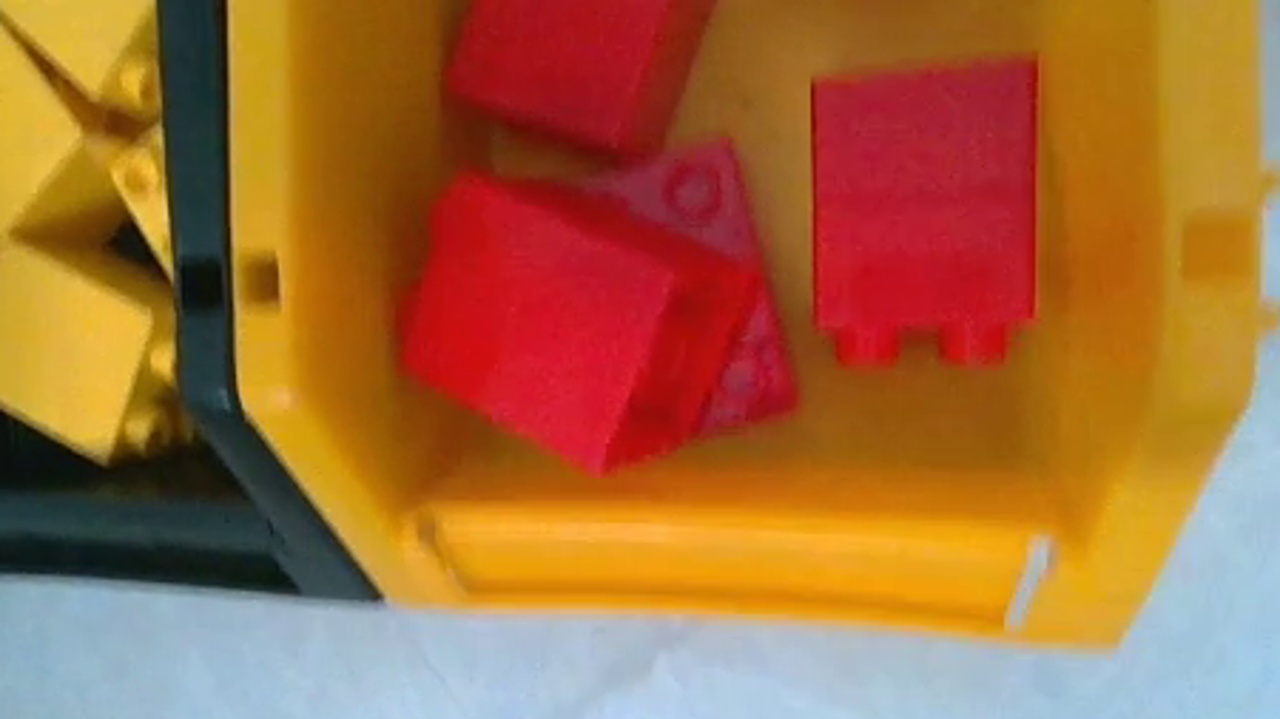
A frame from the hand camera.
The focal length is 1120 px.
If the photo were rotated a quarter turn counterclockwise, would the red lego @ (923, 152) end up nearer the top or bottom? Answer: top
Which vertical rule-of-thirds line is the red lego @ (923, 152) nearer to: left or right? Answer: right
